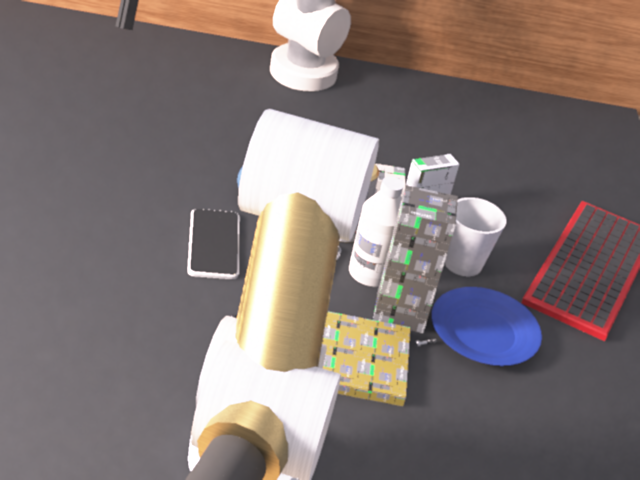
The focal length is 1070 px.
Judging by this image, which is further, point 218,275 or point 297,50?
point 297,50

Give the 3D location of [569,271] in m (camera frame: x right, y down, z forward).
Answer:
(0.380, 0.048, 1.635)

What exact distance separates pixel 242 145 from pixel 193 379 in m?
0.54

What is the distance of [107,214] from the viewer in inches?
62.80

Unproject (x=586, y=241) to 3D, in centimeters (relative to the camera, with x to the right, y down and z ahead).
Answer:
(42.2, 0.2, 170.2)

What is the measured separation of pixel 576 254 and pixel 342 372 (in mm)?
485

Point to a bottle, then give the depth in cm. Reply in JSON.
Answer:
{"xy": [376, 232], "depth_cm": 150.3}

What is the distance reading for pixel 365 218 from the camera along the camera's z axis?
59.34 inches

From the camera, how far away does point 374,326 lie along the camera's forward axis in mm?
1472

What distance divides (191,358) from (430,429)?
0.32 meters

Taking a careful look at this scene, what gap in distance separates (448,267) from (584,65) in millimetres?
647

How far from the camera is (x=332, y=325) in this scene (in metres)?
1.46

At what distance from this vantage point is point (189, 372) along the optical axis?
1376mm

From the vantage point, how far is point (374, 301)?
5.045 ft

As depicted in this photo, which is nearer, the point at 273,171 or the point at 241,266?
the point at 273,171

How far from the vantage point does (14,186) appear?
161.2cm

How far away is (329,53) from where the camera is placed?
76.05 inches

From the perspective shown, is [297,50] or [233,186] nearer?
[233,186]

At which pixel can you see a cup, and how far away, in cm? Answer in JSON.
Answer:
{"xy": [472, 243], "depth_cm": 156.3}
